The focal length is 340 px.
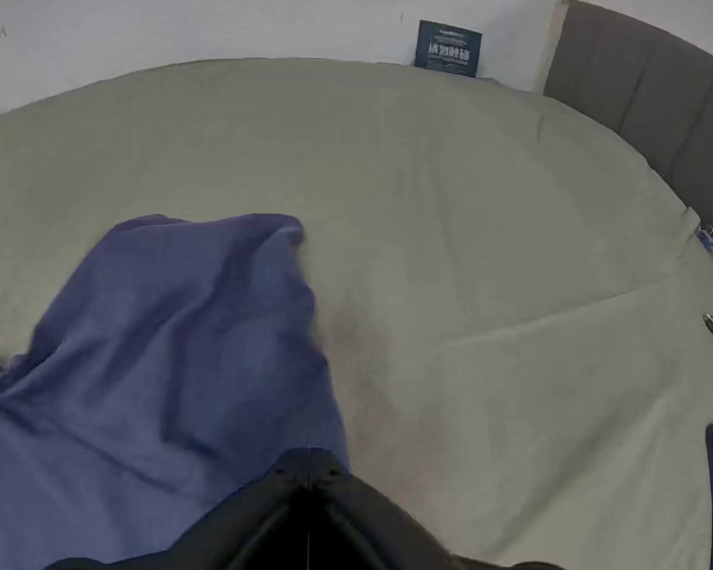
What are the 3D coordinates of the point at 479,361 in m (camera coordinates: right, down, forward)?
(0.072, 0.043, 0.183)

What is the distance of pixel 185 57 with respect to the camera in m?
0.66

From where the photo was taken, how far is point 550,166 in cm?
36.4

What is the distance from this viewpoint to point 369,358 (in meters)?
0.18

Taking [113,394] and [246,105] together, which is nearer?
[113,394]

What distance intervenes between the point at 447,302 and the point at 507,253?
0.08 meters

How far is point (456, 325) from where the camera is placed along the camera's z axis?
0.20m

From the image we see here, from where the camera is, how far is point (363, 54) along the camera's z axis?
73.6 cm

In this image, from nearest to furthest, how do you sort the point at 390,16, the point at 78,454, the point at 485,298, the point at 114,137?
the point at 78,454, the point at 485,298, the point at 114,137, the point at 390,16

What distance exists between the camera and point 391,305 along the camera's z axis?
7.88 inches

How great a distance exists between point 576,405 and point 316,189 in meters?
0.24

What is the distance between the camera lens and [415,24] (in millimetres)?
684

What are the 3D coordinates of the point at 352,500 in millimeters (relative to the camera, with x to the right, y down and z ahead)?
(0, 54, 73)

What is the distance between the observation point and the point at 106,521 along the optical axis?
98mm

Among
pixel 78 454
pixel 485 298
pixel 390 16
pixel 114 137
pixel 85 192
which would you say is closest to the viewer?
pixel 78 454

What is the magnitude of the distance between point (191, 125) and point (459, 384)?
1.293ft

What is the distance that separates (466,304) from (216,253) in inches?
6.22

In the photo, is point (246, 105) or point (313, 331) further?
point (246, 105)

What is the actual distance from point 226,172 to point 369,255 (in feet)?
0.51

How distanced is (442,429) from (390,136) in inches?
12.05

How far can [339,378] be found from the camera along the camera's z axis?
16.6 cm

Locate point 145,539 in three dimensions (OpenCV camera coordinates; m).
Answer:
(-0.088, 0.111, 0.097)
